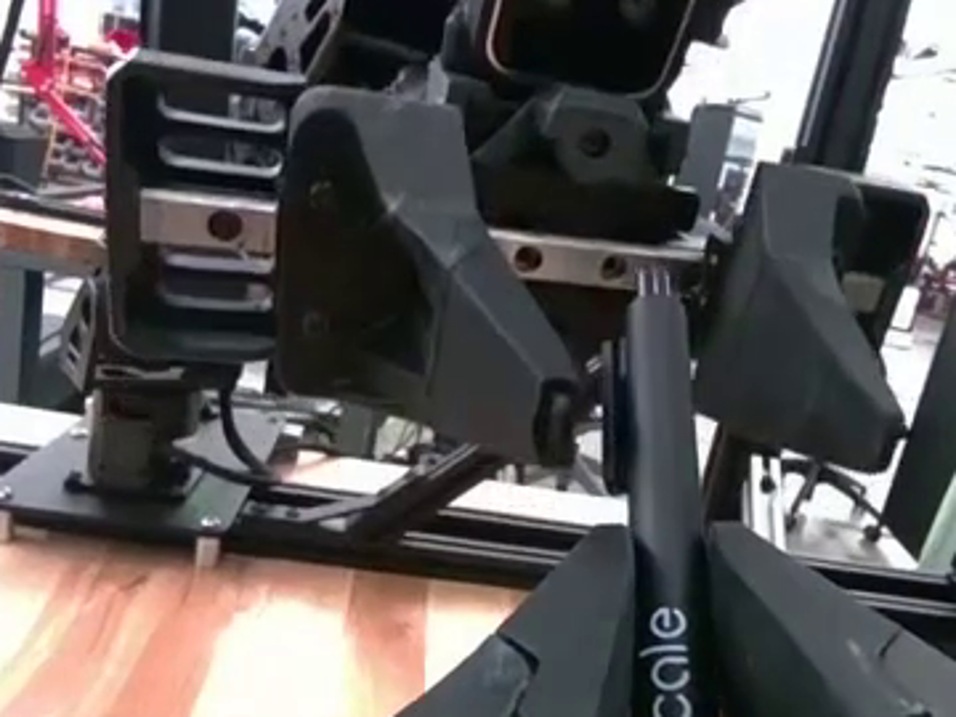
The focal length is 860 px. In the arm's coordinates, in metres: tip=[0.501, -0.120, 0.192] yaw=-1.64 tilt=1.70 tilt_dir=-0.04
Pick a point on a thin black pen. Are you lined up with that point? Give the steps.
Thin black pen: pixel (659, 651)
Going straight down, the gripper lands at: (680, 568)
Offset right in the picture: about -0.003 m
Offset up in the picture: about -0.019 m
Picture right, in the arm's axes = (cos(yaw), sin(yaw)) = (cos(-1.64), sin(-1.64)) = (-0.069, -0.998)
Picture up, in the arm's axes = (-sin(yaw), cos(yaw)) = (0.998, -0.069)
Move = offset right * picture right + offset up * picture up = -0.003 * (-0.069, -0.998) + (-0.019) * (0.998, -0.069) = (-0.019, 0.004) m
New position = tip + move = (0.501, -0.120) + (-0.019, 0.004) = (0.482, -0.116) m
Length of the move = sqrt((-0.019)^2 + 0.004^2) = 0.019 m
Lined up (within 0.02 m)? 0.019 < 0.02, so yes
